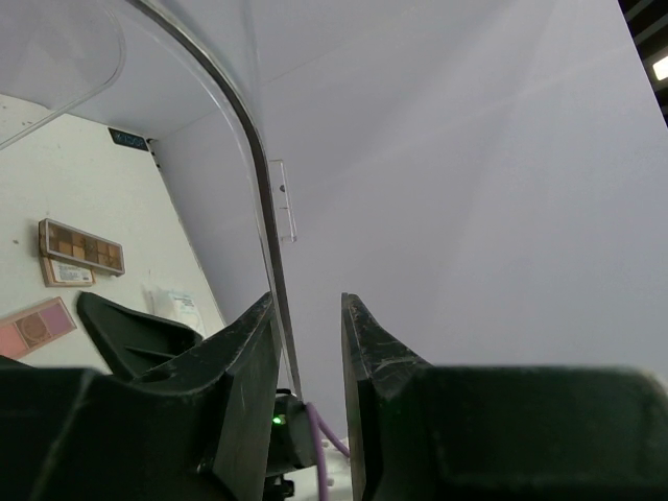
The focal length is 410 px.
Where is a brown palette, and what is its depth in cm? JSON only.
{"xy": [68, 244], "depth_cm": 54.6}
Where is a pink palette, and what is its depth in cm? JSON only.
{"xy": [36, 326], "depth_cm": 47.2}
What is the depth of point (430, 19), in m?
0.778
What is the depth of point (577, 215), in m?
0.756
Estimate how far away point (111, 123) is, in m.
0.771
